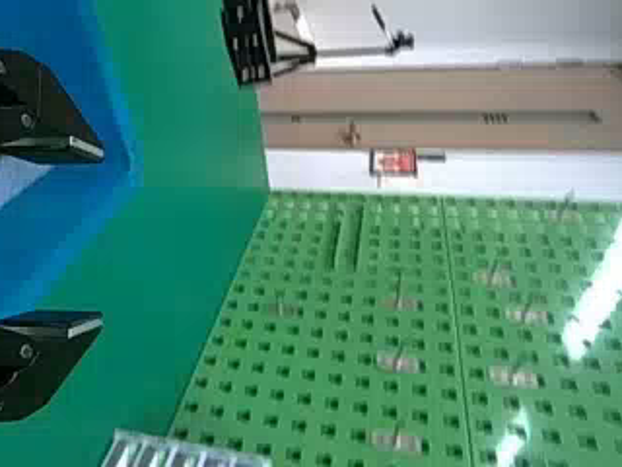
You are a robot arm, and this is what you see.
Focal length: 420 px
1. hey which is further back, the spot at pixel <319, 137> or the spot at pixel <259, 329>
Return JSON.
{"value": "spot at pixel <319, 137>"}
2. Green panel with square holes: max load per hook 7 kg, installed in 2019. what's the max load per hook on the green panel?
The max load per hook is 7 kg.
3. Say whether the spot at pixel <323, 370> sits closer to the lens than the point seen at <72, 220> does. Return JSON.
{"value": false}
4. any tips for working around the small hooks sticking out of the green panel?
Go slowly, avoid snagging them.
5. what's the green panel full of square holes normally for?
It's used for hanging up tools and parts.
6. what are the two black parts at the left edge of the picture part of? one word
Gripper
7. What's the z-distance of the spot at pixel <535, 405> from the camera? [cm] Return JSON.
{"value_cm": 72.6}
